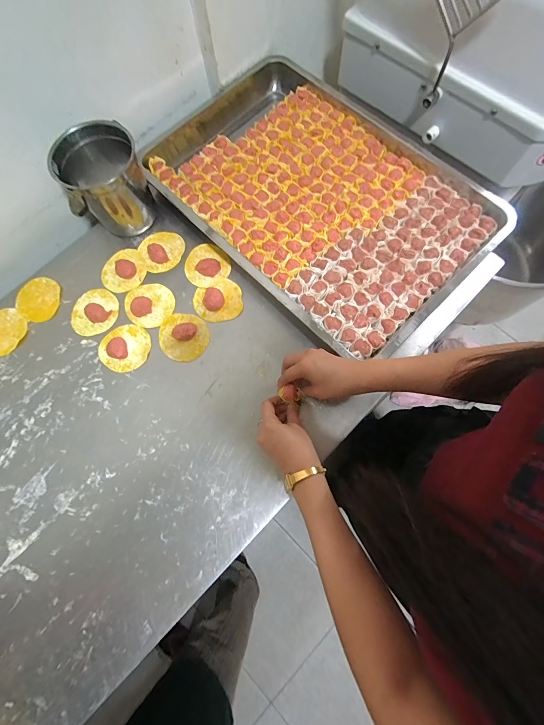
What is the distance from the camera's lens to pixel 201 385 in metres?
0.52

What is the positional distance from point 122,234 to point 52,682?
2.197 feet

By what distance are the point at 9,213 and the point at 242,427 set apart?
0.53m

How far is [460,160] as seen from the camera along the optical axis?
0.67 m

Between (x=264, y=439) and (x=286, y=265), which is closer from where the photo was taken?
(x=264, y=439)

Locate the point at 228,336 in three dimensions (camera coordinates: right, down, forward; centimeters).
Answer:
(-7.2, -4.3, 54.1)

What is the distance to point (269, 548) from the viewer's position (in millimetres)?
1080

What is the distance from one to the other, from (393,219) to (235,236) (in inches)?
10.71

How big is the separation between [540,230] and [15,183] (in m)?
1.28

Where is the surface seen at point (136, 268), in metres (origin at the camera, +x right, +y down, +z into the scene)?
(-0.243, -0.168, 0.578)

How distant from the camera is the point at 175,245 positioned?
595mm

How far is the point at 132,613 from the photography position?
435mm

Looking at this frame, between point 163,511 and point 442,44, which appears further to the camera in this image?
point 442,44

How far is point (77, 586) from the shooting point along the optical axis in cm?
44.8

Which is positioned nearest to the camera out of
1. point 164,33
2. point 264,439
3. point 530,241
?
point 264,439

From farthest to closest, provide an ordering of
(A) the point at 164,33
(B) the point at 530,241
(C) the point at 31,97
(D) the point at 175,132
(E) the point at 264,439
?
(B) the point at 530,241, (D) the point at 175,132, (A) the point at 164,33, (C) the point at 31,97, (E) the point at 264,439

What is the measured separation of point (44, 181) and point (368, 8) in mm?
670

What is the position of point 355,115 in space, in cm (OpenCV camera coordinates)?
(15.5, -45.8, 60.1)

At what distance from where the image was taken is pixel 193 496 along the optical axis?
0.47 metres

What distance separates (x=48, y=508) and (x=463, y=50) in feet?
3.16

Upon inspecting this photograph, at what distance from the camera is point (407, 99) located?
2.127 feet

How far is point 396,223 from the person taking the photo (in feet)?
1.81

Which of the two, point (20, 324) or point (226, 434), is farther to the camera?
point (20, 324)
